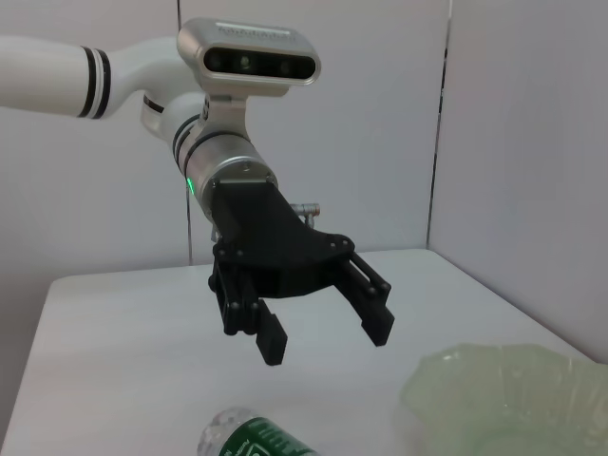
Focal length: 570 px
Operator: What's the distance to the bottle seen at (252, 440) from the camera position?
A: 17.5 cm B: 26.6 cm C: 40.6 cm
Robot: C: 40.6 cm
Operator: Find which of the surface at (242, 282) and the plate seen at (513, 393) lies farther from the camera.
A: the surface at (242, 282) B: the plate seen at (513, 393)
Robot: B: the plate seen at (513, 393)
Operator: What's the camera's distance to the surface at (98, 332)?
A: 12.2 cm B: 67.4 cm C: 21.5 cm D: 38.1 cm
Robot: B: 67.4 cm
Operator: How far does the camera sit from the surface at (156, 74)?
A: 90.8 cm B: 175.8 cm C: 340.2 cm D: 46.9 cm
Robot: D: 46.9 cm
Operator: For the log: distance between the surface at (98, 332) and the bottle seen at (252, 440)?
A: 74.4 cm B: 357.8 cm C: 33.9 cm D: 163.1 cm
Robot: C: 33.9 cm
